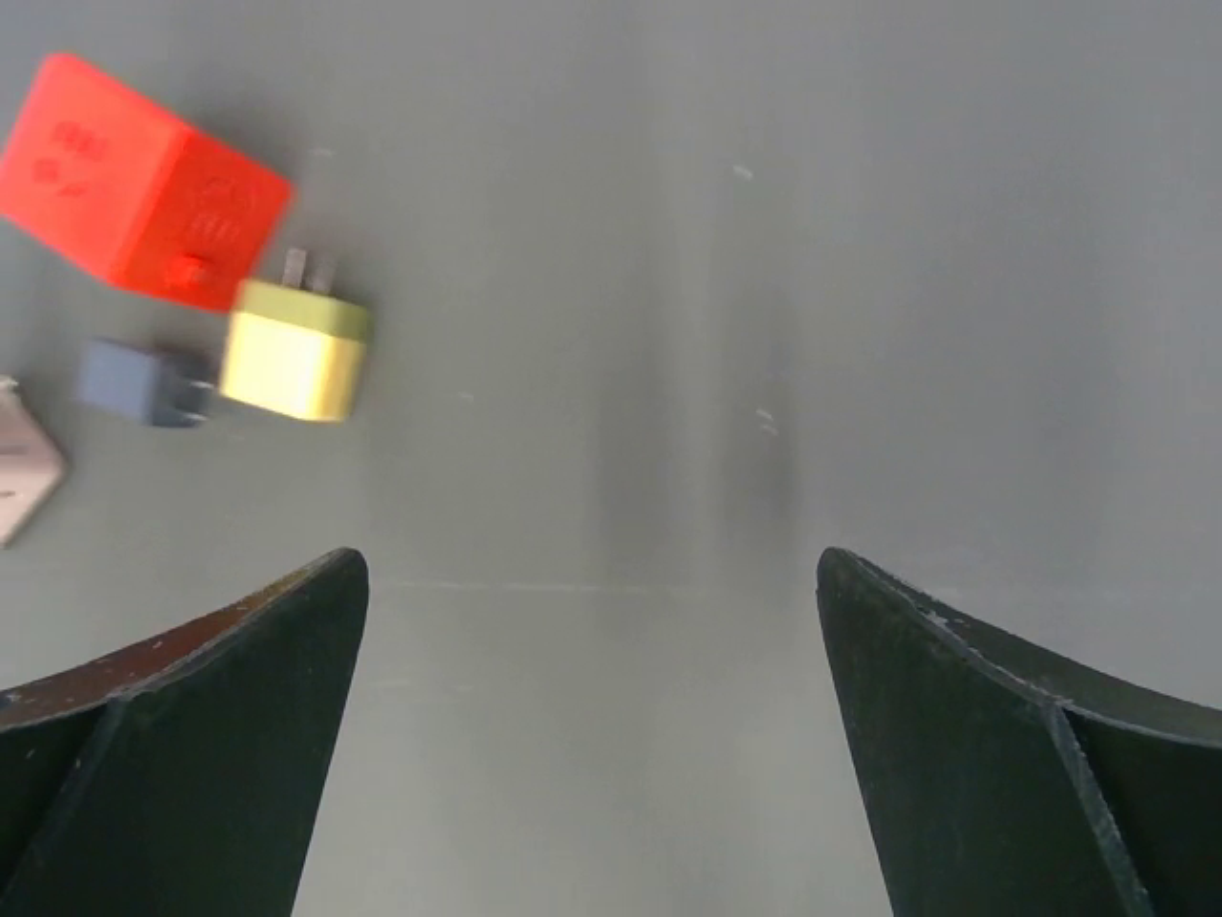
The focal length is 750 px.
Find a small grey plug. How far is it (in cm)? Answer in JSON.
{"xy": [149, 383], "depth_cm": 28.5}
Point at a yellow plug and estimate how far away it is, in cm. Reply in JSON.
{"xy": [293, 350], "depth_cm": 27.2}
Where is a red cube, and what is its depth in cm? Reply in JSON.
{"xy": [144, 182], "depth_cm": 24.5}
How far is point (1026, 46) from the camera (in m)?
0.240
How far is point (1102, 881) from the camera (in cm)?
6.6
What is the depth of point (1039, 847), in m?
0.074
